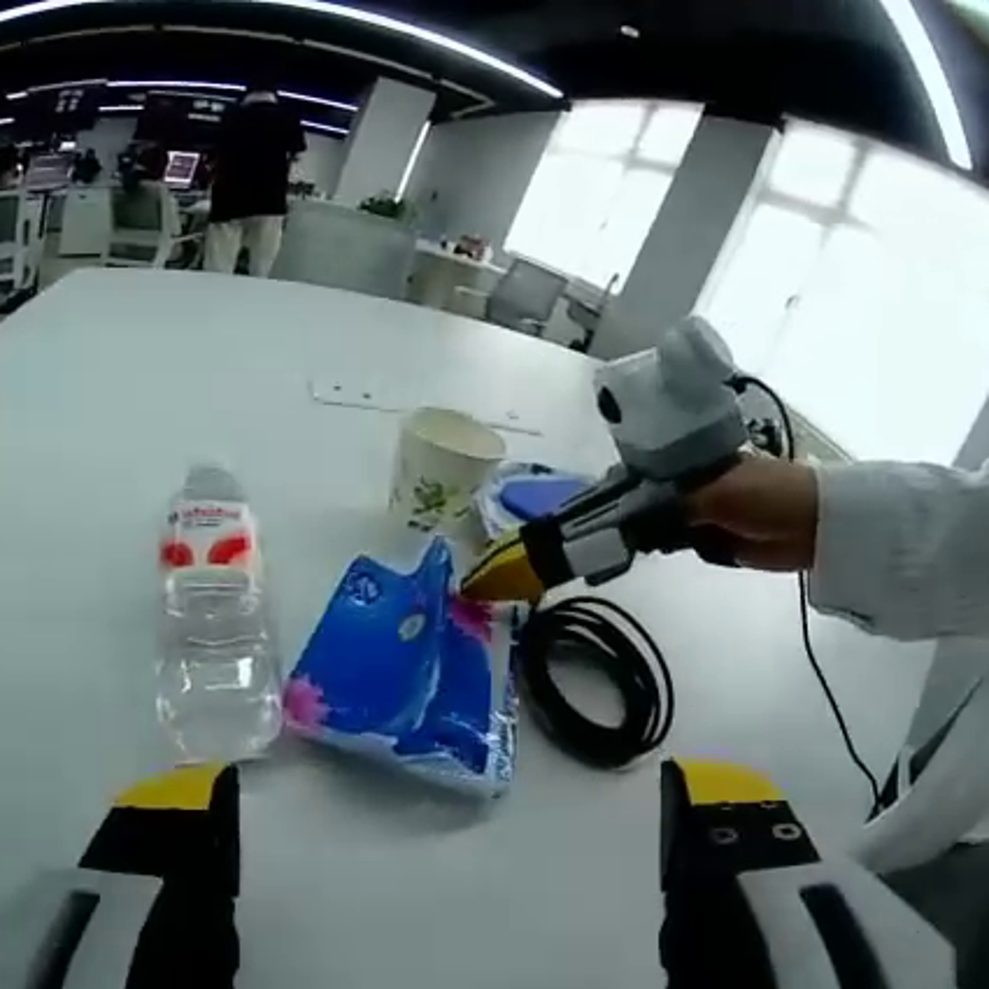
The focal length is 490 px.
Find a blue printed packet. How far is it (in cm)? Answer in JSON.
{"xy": [401, 680], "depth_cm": 22.4}
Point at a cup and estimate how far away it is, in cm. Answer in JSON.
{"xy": [447, 454], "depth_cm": 29.0}
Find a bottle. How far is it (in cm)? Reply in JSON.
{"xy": [215, 664], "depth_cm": 17.3}
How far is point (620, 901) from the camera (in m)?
0.182
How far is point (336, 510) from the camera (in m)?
0.340
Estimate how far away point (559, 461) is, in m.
0.549
